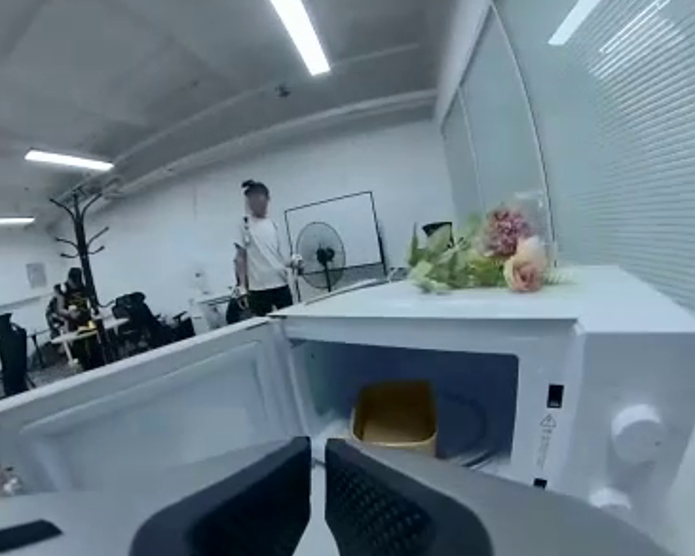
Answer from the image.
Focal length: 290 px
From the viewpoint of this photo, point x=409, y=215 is 3.97 m away.
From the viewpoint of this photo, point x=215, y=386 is 0.32 m away.
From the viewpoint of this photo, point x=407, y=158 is 3.86 m away.
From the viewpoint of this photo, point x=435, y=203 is 3.89 m away.
